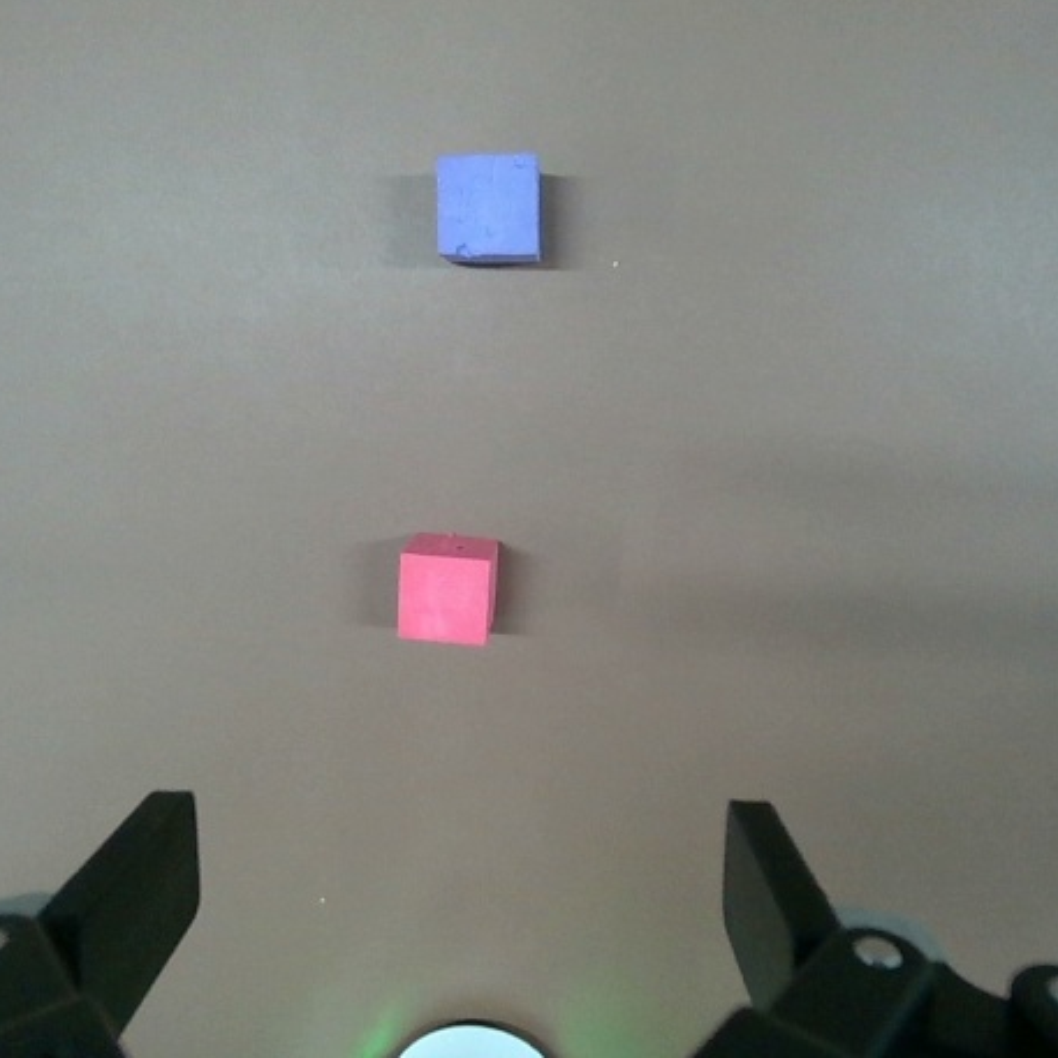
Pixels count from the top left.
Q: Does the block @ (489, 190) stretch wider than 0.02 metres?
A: yes
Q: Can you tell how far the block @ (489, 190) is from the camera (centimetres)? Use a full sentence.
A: Relative to the camera, the block @ (489, 190) sits at a depth of 54.5 centimetres.
